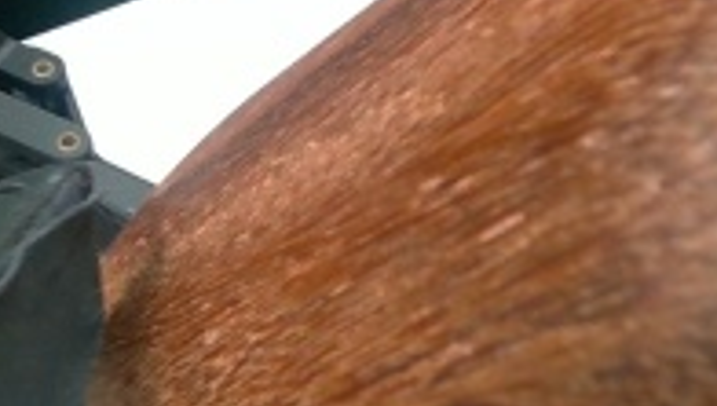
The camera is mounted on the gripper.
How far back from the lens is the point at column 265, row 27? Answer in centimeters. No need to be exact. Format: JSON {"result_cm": 44}
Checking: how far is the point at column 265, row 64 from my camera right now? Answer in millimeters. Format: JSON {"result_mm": 415}
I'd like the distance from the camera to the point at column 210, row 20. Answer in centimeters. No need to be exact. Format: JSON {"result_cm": 46}
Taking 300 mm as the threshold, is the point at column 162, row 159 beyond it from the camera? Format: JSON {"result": true}
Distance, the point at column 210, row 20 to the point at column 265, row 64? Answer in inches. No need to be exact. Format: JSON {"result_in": 3}
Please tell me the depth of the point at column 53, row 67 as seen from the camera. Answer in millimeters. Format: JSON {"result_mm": 182}
